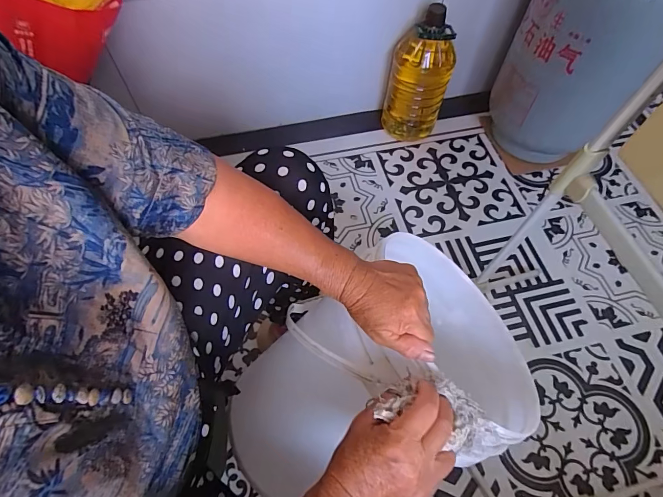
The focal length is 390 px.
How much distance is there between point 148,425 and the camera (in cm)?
31.5

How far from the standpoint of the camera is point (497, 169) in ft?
3.70

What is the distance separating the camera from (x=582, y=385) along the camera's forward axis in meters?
0.83

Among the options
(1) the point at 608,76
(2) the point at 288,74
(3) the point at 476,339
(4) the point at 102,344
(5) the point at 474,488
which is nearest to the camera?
(4) the point at 102,344

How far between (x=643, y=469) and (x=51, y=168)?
1.04m

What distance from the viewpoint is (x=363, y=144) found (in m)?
1.16

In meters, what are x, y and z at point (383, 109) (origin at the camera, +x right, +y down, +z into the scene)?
(0.160, -0.429, 1.206)

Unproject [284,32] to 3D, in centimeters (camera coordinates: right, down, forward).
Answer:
(-12.0, -54.8, 98.2)

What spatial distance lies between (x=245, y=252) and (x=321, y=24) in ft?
2.73

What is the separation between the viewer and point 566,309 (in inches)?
36.01

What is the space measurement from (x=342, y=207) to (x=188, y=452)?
2.473 feet

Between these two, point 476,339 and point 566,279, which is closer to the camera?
point 476,339

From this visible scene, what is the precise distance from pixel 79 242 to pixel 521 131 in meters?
1.08

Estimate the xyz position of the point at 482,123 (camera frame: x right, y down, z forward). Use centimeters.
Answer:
(46.6, -38.7, 121.1)

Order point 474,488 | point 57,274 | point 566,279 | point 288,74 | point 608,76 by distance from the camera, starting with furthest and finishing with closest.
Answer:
point 288,74 > point 566,279 > point 608,76 > point 474,488 > point 57,274

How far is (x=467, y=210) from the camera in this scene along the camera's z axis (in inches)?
41.47

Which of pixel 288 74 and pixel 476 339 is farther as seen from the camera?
pixel 288 74

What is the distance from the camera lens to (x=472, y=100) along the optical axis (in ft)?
4.14

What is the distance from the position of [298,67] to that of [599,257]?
0.94 metres

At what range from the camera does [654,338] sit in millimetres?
884

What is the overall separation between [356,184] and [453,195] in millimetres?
268

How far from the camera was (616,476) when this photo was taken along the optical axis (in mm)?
749

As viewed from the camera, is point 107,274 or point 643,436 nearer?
point 107,274
